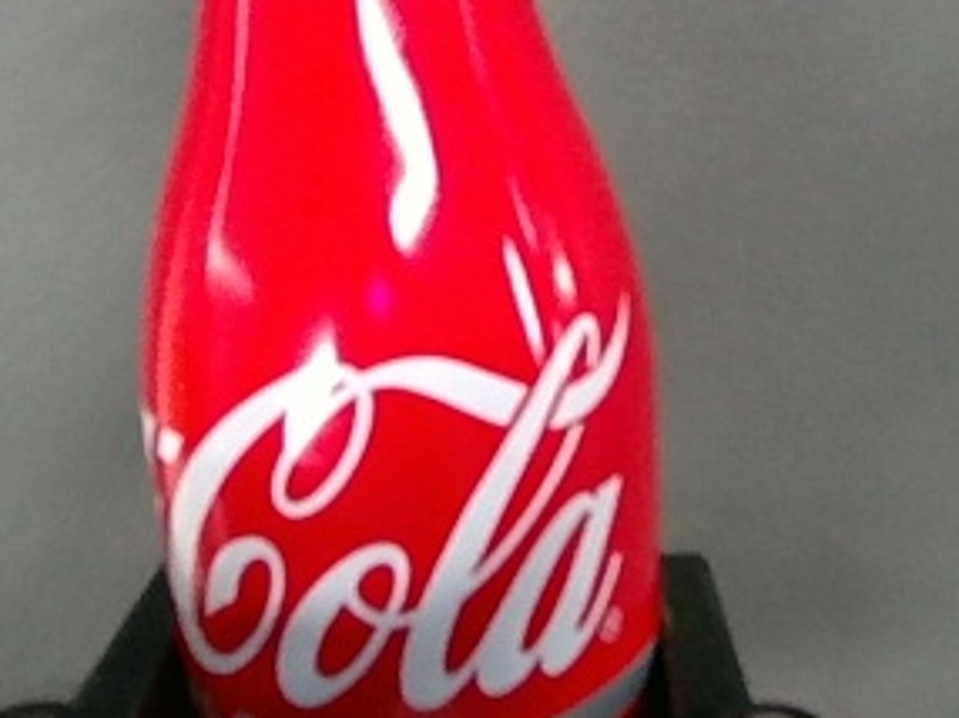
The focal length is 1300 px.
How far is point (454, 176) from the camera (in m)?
0.105
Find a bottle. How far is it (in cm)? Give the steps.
Location: (400, 437)
Edge pixels: (156, 243), (622, 229)
Apparent span = √((622 − 156)² + (243 − 229)²) = 466 px
True span ≈ 4.1 cm
Distance from the camera = focal length × true span ÷ apparent span = 1300 × 4.1 ÷ 466 = 11.4 cm
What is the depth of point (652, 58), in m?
0.219
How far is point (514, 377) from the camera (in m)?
0.106
